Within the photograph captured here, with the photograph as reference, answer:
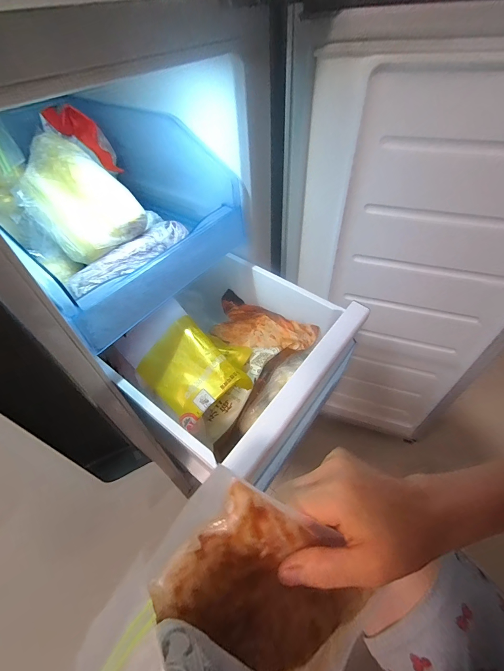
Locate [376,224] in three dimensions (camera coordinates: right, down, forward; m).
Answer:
(0.175, -0.157, 0.424)

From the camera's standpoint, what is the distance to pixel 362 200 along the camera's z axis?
1.334 feet

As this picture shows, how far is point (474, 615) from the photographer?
13.03 inches

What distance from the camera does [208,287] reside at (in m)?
0.57

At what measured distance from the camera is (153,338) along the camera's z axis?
1.421 feet

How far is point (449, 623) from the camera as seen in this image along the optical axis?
1.074 ft

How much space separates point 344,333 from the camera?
0.38 metres

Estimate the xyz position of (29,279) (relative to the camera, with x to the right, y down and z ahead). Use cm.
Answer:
(-18.1, -4.6, 24.4)

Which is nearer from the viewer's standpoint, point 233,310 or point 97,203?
point 97,203

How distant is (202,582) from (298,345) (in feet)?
1.15

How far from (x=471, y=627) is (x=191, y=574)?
1.136 feet

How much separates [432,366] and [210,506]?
20.84 inches

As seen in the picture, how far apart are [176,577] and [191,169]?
1.550ft

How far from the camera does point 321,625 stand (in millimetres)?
212

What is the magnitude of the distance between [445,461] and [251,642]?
881 mm

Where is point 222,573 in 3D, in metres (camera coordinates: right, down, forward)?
(-0.019, 0.152, 0.193)

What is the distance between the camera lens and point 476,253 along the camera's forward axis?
0.40 metres

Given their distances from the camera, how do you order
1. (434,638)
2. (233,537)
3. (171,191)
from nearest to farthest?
1. (233,537)
2. (434,638)
3. (171,191)

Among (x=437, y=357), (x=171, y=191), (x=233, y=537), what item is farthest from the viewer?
(x=437, y=357)

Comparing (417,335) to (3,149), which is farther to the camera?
(417,335)

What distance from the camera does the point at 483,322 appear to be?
472 millimetres

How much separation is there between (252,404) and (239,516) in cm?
28.4

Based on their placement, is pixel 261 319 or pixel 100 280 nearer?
pixel 100 280
